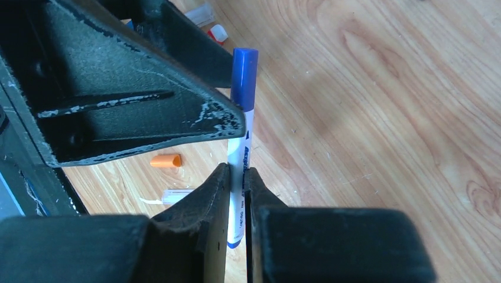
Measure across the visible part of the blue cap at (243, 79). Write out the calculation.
Actual size ≈ 1.2 cm
Endpoints: (231, 79), (256, 80)
Size in pixels = √((256 - 231)² + (80 - 79)²) = 25 px
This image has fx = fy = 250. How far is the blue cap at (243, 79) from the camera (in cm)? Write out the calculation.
Depth = focal length × actual size / size in pixels = 250 × 1.2 / 25 = 12.0 cm
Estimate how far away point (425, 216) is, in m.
0.17
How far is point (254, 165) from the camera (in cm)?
21.8
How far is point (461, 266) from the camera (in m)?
0.17
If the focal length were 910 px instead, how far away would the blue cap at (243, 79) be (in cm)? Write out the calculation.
Depth = focal length × actual size / size in pixels = 910 × 1.2 / 25 = 43.7 cm
